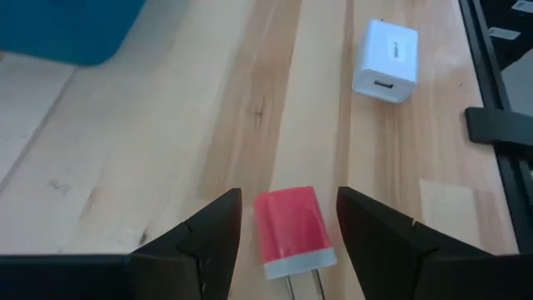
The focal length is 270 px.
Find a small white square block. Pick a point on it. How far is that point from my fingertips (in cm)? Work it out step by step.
Where the fingertips would meet: at (293, 199), depth ~ 11.0 cm
Small white square block: at (386, 73), depth ~ 17.7 cm
Ahead = object depth - fingertip depth = 17.7 - 11.0 = 6.7 cm
Right of the fingertips ~ 6.8 cm
Down from the fingertips ~ -7.1 cm
Straight-line distance = sqrt(ahead**2 + right**2 + down**2) = sqrt(6.7**2 + 6.8**2 + (-7.1)**2) = 11.9 cm
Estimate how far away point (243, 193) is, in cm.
15.4
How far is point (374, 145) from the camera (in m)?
0.180
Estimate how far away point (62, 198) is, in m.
0.140
